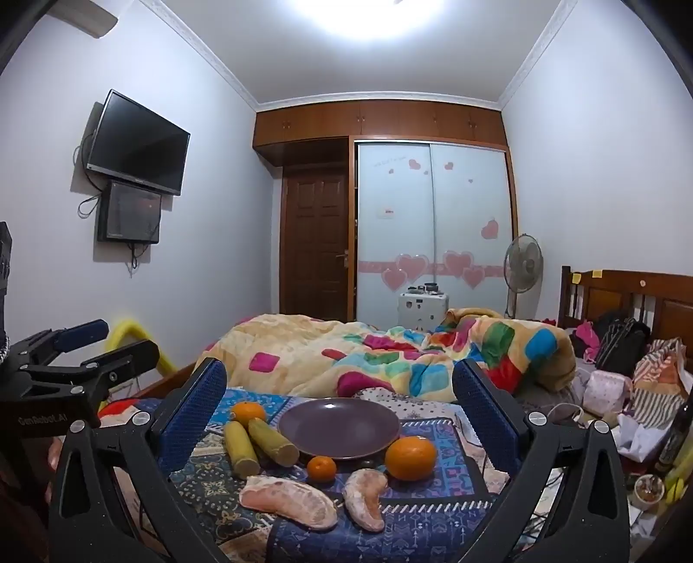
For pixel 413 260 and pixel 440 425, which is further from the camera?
pixel 413 260

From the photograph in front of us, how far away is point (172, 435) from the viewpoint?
66 millimetres

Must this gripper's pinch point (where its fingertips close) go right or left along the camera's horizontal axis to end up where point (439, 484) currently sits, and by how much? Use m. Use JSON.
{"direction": "right", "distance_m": 0.125}

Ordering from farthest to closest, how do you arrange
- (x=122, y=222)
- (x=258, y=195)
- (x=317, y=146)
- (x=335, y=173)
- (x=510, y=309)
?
(x=335, y=173)
(x=258, y=195)
(x=317, y=146)
(x=510, y=309)
(x=122, y=222)

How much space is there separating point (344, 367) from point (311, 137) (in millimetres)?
2316

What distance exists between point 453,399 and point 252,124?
9.510ft

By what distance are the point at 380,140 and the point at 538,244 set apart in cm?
163.9

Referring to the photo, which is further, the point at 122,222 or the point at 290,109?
the point at 290,109

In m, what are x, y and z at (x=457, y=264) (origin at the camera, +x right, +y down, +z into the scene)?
(1.032, -0.196, 2.173)

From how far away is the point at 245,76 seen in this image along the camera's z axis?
1.754m

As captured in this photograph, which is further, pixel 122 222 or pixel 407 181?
pixel 407 181

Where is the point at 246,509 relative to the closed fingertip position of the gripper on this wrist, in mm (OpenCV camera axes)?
(-103, 208, 77)

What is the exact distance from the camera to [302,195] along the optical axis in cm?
301.3

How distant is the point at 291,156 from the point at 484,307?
2.525m

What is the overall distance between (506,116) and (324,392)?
2811mm

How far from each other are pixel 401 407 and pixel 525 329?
48.0 centimetres

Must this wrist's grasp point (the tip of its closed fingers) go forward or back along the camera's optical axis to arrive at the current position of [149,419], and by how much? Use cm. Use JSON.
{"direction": "back", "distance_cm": 6.4}

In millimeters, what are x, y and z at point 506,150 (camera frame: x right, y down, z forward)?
(1619, -1312, 1958)

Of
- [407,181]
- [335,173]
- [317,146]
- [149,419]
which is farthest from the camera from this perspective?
[335,173]

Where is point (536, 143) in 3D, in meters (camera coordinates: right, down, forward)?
(1.553, -1.123, 1.441)

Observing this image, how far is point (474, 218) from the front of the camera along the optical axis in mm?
2114

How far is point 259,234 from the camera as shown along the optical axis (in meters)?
2.774

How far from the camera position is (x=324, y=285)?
9.913 ft

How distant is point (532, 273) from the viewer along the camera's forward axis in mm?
1586

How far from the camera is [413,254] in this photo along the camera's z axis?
225.6cm

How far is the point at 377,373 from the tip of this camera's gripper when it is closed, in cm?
65.9

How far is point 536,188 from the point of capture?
1593 mm
